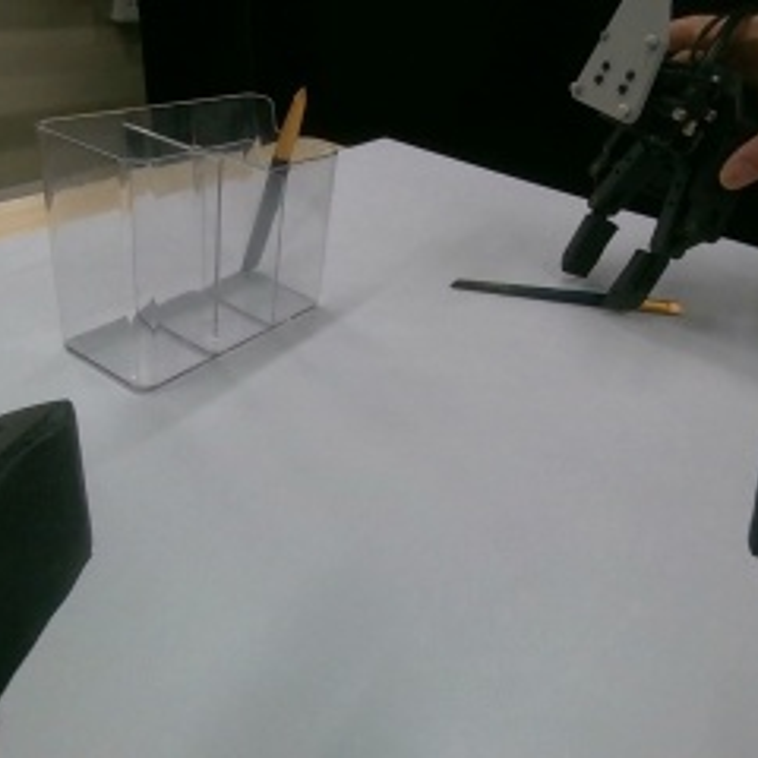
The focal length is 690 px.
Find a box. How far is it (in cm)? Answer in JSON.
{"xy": [184, 222], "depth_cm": 27.1}
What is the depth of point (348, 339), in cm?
35.5
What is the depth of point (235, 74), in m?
1.25
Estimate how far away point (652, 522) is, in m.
0.27
